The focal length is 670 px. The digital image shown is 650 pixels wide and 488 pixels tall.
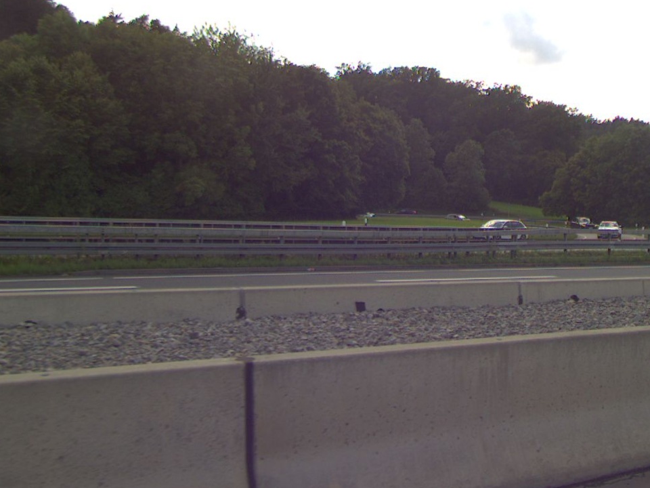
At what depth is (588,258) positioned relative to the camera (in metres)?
26.3

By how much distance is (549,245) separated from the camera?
93.6ft

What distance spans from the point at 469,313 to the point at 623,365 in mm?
1789

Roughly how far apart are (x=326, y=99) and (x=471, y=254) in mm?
39053

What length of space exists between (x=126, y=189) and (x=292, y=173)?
13515 mm

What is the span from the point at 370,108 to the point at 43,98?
3735cm

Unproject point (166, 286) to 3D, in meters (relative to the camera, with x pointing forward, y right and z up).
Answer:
(5.65, -1.29, -0.33)

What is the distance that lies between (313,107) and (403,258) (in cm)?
3930

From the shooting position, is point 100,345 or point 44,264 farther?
point 44,264

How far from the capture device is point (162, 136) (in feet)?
159

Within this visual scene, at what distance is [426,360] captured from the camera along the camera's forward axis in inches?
147

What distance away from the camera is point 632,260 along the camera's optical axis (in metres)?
25.5

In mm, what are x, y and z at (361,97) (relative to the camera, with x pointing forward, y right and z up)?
(74334, 4221, 15781)

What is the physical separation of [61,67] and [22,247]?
4142 centimetres

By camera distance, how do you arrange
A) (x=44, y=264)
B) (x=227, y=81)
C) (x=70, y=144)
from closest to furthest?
(x=44, y=264)
(x=70, y=144)
(x=227, y=81)

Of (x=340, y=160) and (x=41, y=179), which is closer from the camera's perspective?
(x=41, y=179)

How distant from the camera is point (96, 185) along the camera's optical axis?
50.2 m

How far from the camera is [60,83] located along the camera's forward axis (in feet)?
147

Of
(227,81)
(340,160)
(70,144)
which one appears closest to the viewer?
(70,144)

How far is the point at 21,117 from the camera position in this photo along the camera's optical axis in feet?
139

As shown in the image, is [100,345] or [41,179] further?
[41,179]

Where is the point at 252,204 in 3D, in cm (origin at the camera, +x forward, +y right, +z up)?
(5510, -583, 314)

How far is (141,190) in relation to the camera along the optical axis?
1831 inches
